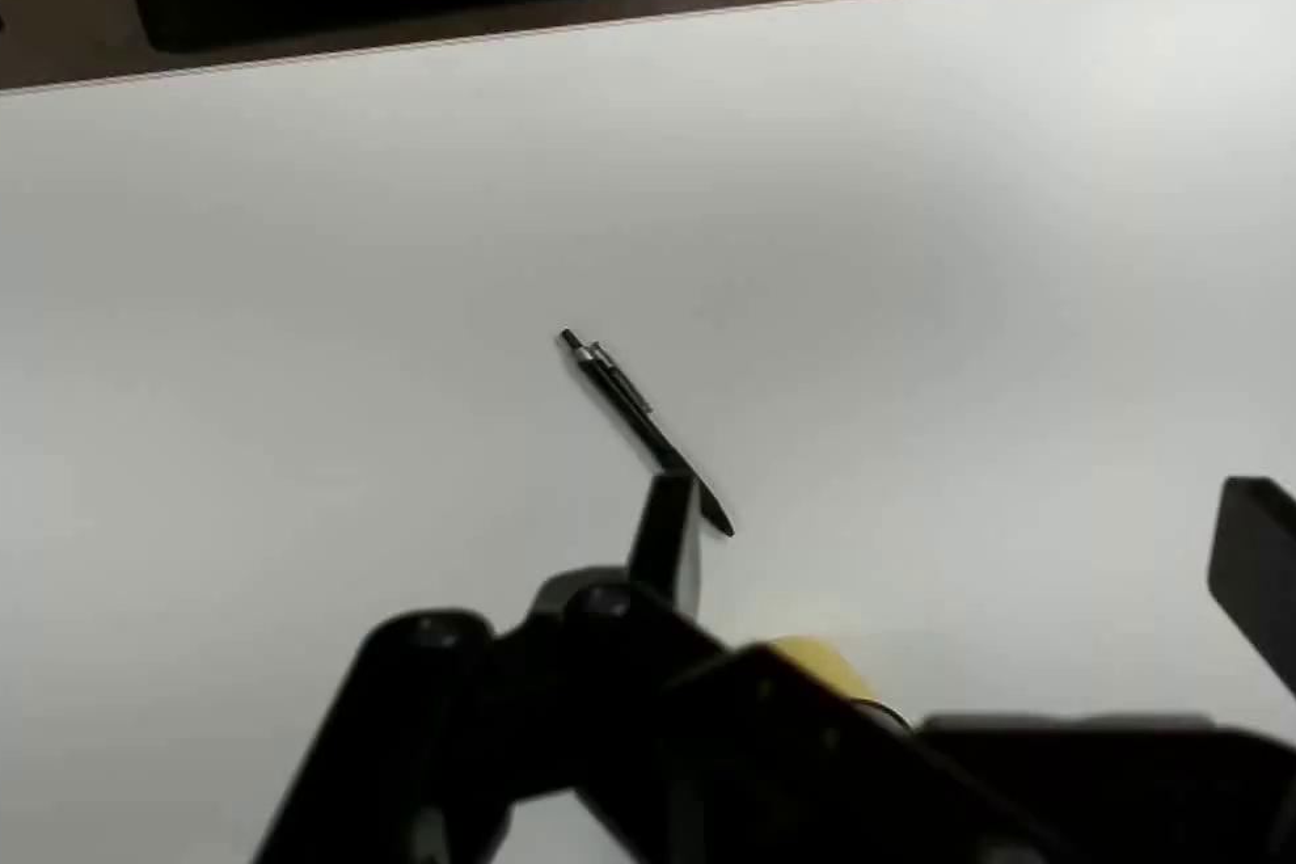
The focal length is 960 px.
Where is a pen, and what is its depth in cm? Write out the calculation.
Position in the image: (611, 383)
Endpoints: (569, 329), (733, 534)
Size in the image = sqrt((733 - 569)**2 + (534 - 329)**2) = 263 px
Actual size ~ 13.6 cm
Distance = focal length * actual size / size in the image = 960 * 13.6 / 263 = 49.6 cm
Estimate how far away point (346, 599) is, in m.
0.465
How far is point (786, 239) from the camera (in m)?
0.489
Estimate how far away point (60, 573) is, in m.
0.429
